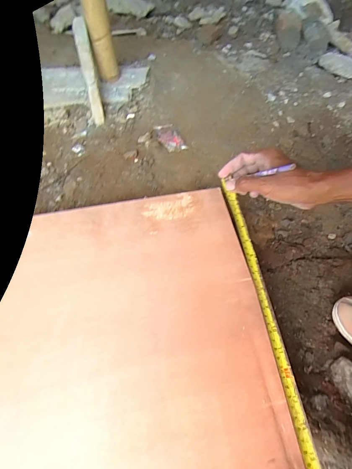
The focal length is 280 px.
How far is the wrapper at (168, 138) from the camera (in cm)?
78.1
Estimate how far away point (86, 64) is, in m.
0.730
